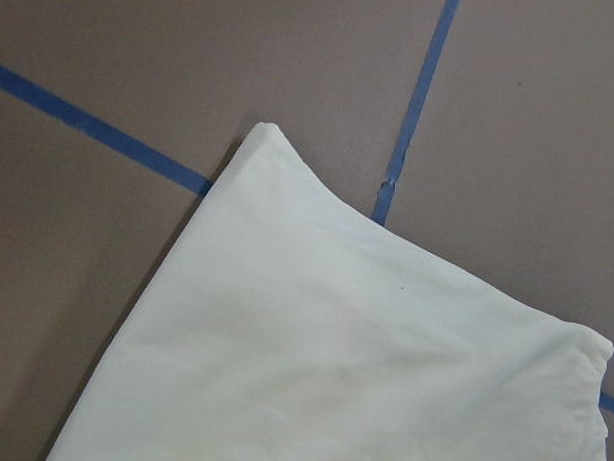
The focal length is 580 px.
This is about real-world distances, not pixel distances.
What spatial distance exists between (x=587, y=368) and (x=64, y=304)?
0.320 meters

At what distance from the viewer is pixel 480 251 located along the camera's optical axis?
378 millimetres

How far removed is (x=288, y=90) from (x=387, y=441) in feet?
0.681

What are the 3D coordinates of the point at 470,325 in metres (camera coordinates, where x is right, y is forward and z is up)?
(0.102, 0.359, -0.060)

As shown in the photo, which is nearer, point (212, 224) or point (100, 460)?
point (100, 460)

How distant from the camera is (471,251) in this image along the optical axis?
1.230 feet

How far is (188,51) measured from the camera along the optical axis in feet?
1.049

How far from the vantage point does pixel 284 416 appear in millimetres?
301

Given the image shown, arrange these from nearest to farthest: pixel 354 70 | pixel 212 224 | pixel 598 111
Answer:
pixel 212 224 → pixel 354 70 → pixel 598 111

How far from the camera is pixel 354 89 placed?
0.360m

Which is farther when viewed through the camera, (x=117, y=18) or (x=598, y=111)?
(x=598, y=111)

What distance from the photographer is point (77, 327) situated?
10.75 inches

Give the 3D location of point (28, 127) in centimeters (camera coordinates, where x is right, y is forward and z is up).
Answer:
(-13.2, 27.9, 4.9)

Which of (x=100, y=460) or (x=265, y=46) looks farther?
(x=265, y=46)

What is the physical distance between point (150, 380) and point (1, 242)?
0.092m

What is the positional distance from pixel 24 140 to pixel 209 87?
97 millimetres

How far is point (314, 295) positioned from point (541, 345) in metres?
0.162

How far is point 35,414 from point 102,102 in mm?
150

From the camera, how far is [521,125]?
1.360 ft

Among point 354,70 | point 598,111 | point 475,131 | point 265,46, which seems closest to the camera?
point 265,46

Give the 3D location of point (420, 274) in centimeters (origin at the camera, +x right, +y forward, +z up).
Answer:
(6.9, 35.3, -2.7)

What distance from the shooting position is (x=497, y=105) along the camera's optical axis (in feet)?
1.340

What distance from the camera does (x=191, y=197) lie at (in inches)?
12.00
